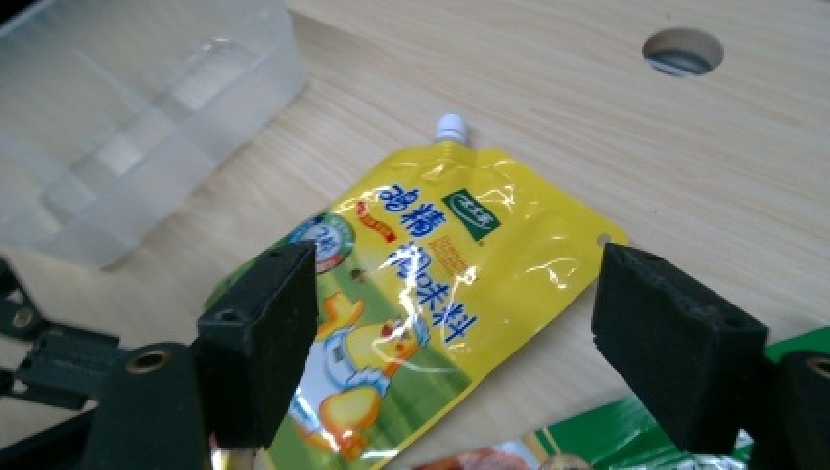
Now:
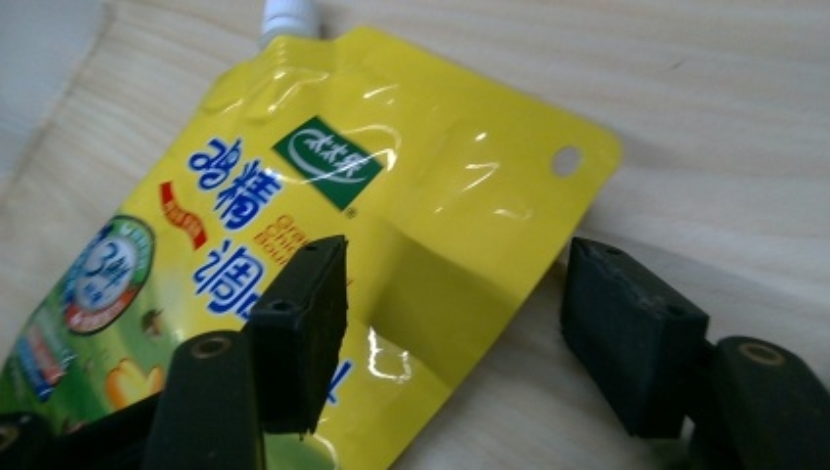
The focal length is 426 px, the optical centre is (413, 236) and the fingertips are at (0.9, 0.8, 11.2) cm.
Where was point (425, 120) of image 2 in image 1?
[526, 205]
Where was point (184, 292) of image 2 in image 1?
[381, 263]
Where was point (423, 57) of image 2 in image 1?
[528, 173]
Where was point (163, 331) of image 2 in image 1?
[367, 281]
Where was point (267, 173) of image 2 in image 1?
[438, 211]
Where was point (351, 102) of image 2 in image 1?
[485, 186]
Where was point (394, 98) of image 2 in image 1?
[511, 190]
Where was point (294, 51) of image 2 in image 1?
[454, 151]
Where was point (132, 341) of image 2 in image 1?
[343, 283]
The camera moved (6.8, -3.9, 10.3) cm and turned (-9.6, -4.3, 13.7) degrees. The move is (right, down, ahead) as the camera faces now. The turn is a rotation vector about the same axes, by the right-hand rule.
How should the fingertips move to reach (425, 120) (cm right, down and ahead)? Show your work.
In image 1: (526, 205)
Lens distortion: small
Corrected for the turn = (526, 205) rotated by (9.6, 4.3, -13.7) degrees = (545, 99)
Shift in x = 545 - 425 = 120 px
Pixels from centre = 545 - 413 = 132 px
Depth = (focal length * move right - pixels from centre * move ahead) / shift = (426 * 6.8 - 132 * 10.3) / 120 = (2896.8 - 1359.6) / 120 = 1537.2 / 120 = 12.8 cm
Right of the camera = (x - centre x) * depth / focal length = (425 - 413) * 12.8 / 426 = 0.4 cm
Down from the camera = (y - centre y) * depth / focal length = (120 - 236) * 12.8 / 426 = -3.5 cm
From the fingertips = (right, down, depth) - fingertips = (0.4, -3.5, 12.8) - (0.9, 0.8, 11.2) = (-0.5, -4.3, 1.6) cm
Would the fingertips close on that exact spot? no
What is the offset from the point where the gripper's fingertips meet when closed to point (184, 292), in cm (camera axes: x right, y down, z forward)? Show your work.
In image 1: (381, 263)
Lens distortion: small
Corrected for the turn = (381, 263) rotated by (9.6, 4.3, -13.7) degrees = (412, 195)
Shift in x = 412 - 184 = 228 px
Pixels from centre = 412 - 413 = -1 px
Depth = (focal length * move right - pixels from centre * move ahead) / shift = (426 * 6.8 - (-1) * 10.3) / 228 = (2896.8 - (-10.3)) / 228 = 2907.1 / 228 = 12.8 cm
Right of the camera = (x - centre x) * depth / focal length = (184 - 413) * 12.8 / 426 = -6.9 cm
Down from the camera = (y - centre y) * depth / focal length = (292 - 236) * 12.8 / 426 = 1.7 cm
From the fingertips = (right, down, depth) - fingertips = (-6.9, 1.7, 12.8) - (0.9, 0.8, 11.2) = (-7.8, 0.9, 1.6) cm
Would the fingertips close on that exact spot? no
